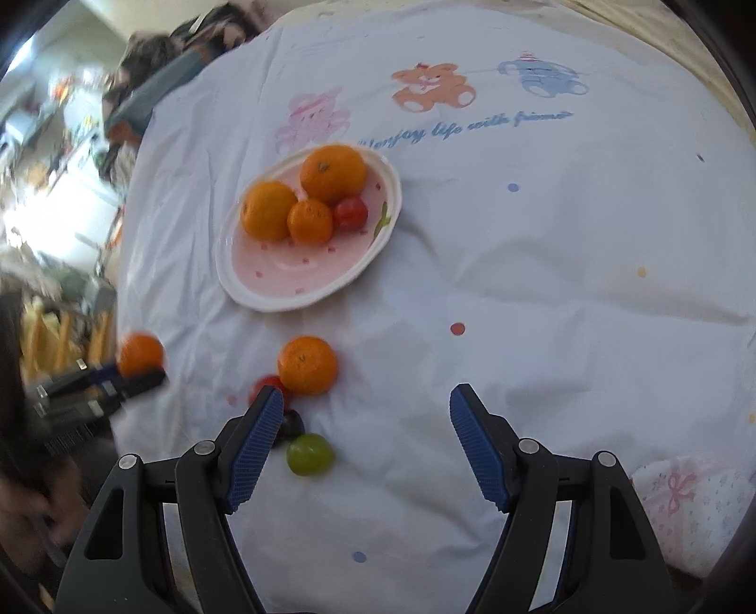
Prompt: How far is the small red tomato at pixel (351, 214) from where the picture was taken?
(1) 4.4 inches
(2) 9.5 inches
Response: 2

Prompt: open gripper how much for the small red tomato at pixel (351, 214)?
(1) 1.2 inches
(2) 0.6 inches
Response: 1

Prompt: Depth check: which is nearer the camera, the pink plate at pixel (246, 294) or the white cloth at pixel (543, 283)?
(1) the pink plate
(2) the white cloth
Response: 2

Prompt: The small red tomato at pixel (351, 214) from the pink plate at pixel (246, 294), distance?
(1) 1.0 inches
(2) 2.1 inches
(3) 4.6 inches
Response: 3

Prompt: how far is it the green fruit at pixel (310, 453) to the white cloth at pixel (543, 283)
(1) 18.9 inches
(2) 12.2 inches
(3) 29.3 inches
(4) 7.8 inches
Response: 4

